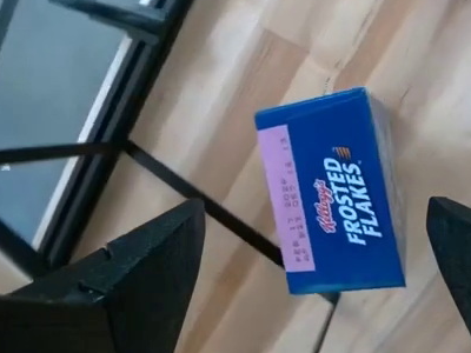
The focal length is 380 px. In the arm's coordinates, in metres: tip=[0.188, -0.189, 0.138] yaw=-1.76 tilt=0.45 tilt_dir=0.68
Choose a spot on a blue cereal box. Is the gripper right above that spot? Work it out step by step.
Blue cereal box: at (325, 139)
Where the gripper would land: (341, 194)
Offset right in the image ≈ -0.007 m
Offset up in the image ≈ 0.020 m
Image right, in the arm's axes = (cos(yaw), sin(yaw)) = (cos(-1.76), sin(-1.76)) = (-0.188, -0.982)
Image up, in the arm's axes = (-sin(yaw), cos(yaw)) = (0.982, -0.188)
Move = offset right × image right + offset up × image up = -0.007 × (-0.188, -0.982) + 0.020 × (0.982, -0.188) = (0.021, 0.003) m
New position = tip + move = (0.188, -0.189) + (0.021, 0.003) = (0.209, -0.186) m
Length of the move = √(0.021² + 0.003²) = 0.021 m
Lined up (within 0.02 m)? 0.021 ≥ 0.02, so no
